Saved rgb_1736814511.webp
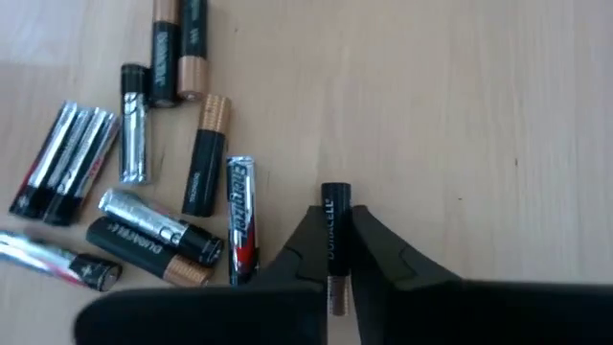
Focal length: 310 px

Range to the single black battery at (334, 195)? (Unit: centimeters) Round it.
10 centimetres.
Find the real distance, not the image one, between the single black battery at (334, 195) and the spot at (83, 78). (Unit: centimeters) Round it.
9 centimetres.
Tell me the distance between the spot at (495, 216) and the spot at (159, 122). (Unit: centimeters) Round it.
11 centimetres.
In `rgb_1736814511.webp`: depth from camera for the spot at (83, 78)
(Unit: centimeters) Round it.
11 centimetres.
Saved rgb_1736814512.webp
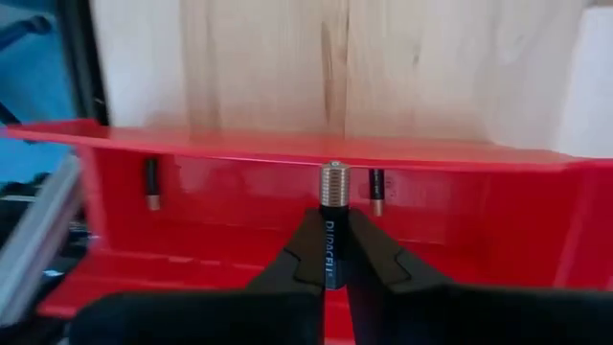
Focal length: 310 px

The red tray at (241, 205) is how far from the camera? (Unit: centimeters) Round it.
25 centimetres.
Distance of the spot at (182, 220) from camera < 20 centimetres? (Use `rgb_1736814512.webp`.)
Nope.
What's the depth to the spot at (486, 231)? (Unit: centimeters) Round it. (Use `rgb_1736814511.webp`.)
10 centimetres.
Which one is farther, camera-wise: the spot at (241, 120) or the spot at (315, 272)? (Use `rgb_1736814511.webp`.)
The spot at (241, 120).
